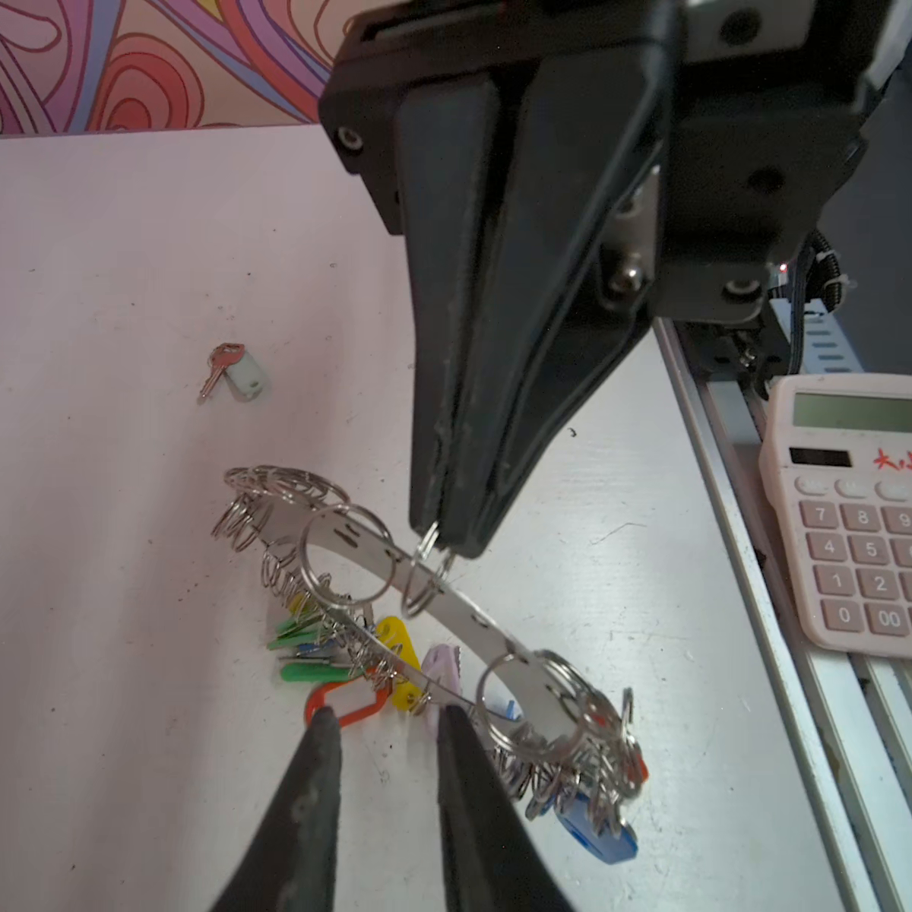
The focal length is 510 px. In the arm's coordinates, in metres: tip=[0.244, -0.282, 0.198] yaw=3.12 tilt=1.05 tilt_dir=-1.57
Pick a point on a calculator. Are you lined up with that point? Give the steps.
Calculator: at (904, 522)
Where the gripper would land if lowered straight down: (405, 780)
Error right in the picture ≈ 0.278 m
Error up in the picture ≈ 0.112 m
Picture right, in the arm's axes = (cos(yaw), sin(yaw)) = (cos(3.12), sin(3.12)) = (-1.000, 0.022)
Picture up, in the arm's axes = (-sin(yaw), cos(yaw)) = (-0.022, -1.000)
Move = error right × picture right + error up × picture up = 0.278 × (-1.000, 0.022) + 0.112 × (-0.022, -1.000) = (-0.280, -0.106) m
New position = tip + move = (0.244, -0.282) + (-0.280, -0.106) = (-0.036, -0.388) m
Distance to move = √((-0.280)² + (-0.106)²) = 0.299 m
Lined up (within 0.02 m)? 0.299 ≥ 0.02, so no
